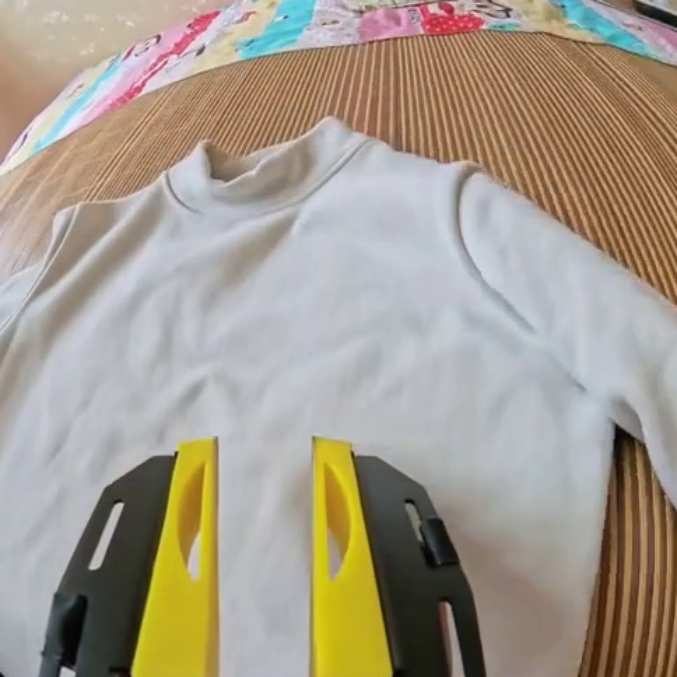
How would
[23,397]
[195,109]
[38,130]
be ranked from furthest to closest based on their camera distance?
[38,130]
[195,109]
[23,397]

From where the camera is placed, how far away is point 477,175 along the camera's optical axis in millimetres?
249

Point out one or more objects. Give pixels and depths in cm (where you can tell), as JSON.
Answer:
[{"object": "patchwork cover", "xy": [369, 13]}, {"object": "white long sleeve", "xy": [328, 328], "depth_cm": 23.3}]

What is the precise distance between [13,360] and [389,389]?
1.078 feet

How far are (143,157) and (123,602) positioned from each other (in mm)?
583

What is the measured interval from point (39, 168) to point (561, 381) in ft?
3.211

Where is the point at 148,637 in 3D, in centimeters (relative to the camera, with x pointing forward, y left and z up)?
(4.9, 3.2, -5.1)

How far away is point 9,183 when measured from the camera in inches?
28.75

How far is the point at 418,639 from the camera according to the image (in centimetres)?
5.6

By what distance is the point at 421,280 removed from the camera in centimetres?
23.7

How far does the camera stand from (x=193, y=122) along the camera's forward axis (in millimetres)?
513

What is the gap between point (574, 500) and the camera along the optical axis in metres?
0.149

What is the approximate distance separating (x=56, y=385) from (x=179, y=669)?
0.959 feet

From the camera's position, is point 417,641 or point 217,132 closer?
point 417,641

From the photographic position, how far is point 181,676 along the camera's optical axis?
0.043m

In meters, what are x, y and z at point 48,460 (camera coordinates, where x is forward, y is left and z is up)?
(0.222, 0.209, -0.078)

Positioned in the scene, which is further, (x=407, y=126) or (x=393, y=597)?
(x=407, y=126)

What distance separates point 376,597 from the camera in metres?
0.065
